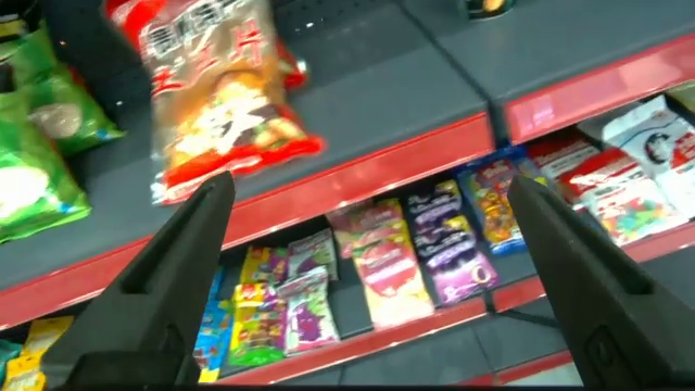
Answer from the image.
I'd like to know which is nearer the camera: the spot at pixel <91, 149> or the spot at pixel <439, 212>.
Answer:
The spot at pixel <91, 149> is closest.
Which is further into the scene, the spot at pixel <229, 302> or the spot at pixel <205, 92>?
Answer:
The spot at pixel <229, 302> is more distant.
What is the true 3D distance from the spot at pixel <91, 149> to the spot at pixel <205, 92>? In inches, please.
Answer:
About 11.1 inches.
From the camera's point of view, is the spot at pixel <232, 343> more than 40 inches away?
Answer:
No.
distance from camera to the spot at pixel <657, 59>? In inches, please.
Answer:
12.3 inches from the camera.
